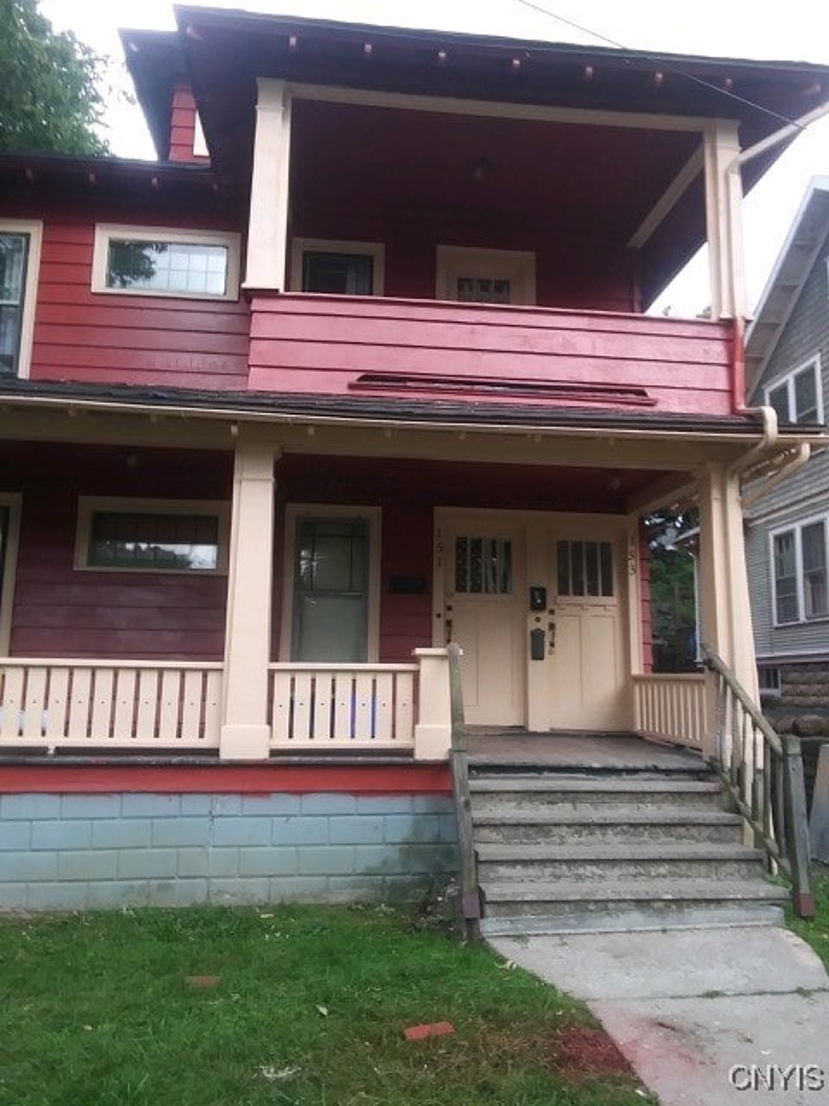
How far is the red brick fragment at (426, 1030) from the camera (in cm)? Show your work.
Edge pixels: (403, 1036), (453, 1027)
Real span: about 21.2 cm
Apparent span = sqrt((453 - 403)^2 + (1036 - 1027)^2) = 51 px
Focal length: about 830 px
Depth = focal length * real span / apparent span = 830 * 21.2 / 51 = 345.0 cm
